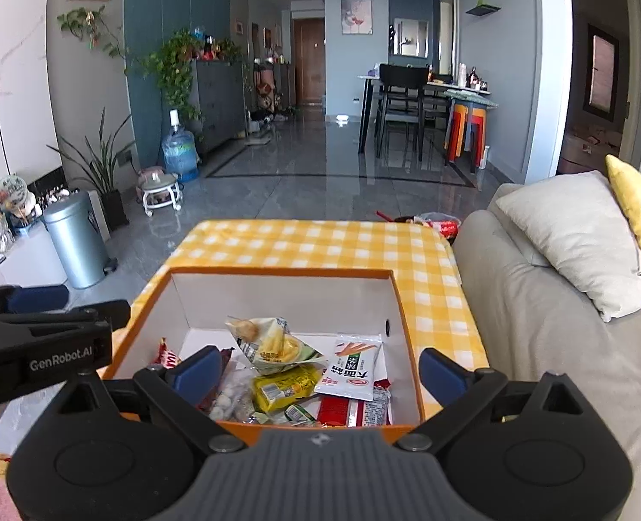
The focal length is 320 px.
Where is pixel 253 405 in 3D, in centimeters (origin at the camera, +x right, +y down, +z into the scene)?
(-7.3, 15.7, 32.1)

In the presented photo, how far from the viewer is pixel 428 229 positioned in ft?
2.382

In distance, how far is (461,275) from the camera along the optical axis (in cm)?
83.6

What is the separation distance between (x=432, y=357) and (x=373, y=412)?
0.229 meters

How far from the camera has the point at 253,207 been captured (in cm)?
185.5

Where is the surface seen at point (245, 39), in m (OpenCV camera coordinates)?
(-1.076, -3.175, 3.740)

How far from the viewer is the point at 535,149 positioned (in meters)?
1.784

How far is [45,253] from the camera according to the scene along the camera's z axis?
110.5cm

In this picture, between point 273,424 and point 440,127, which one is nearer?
point 273,424

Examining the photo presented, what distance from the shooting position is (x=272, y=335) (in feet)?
1.153

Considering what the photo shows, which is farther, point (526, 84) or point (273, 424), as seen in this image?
point (526, 84)

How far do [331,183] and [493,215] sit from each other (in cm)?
147.9

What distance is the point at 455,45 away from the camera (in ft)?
10.150

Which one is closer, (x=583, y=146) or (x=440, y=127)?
(x=583, y=146)

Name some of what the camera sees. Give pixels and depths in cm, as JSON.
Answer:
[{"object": "box", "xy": [284, 293], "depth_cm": 41.0}, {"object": "table", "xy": [317, 243], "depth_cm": 66.6}]

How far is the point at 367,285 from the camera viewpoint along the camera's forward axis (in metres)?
0.399

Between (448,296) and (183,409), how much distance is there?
51.8cm

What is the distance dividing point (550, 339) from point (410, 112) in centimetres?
276.1
